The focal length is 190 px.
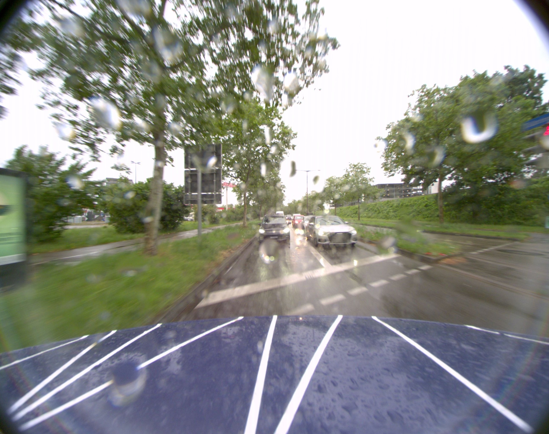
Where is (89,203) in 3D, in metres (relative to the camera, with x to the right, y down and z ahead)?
(-9.27, -0.78, 9.62)

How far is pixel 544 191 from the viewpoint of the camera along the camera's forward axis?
21636 mm

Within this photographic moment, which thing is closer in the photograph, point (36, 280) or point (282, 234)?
point (36, 280)

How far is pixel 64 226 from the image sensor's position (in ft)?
34.4

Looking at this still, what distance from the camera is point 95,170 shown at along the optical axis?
10.8 meters

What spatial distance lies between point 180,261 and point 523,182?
3526 centimetres

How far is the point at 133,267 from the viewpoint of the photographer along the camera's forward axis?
4.85 metres

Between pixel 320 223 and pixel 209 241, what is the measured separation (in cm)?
624

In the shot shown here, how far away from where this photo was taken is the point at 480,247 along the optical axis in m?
9.34

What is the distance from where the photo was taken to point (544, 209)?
19244 millimetres

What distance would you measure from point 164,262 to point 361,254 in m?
6.99

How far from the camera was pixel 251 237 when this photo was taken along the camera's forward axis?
512 inches

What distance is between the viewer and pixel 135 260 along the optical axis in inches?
214

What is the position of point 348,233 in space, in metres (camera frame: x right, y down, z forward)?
(3.22, 0.64, 8.47)

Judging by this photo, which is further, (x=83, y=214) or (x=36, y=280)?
(x=83, y=214)

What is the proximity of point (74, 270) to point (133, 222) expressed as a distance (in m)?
10.6

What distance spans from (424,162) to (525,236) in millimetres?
8883

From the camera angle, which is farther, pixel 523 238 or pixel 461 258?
pixel 523 238

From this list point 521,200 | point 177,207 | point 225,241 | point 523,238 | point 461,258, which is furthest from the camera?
point 521,200

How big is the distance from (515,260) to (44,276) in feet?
45.3

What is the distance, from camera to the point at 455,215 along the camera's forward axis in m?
28.3

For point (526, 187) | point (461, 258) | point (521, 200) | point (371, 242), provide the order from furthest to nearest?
point (526, 187) → point (521, 200) → point (371, 242) → point (461, 258)

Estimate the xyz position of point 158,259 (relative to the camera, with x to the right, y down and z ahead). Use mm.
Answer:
(-3293, 1138, 5441)
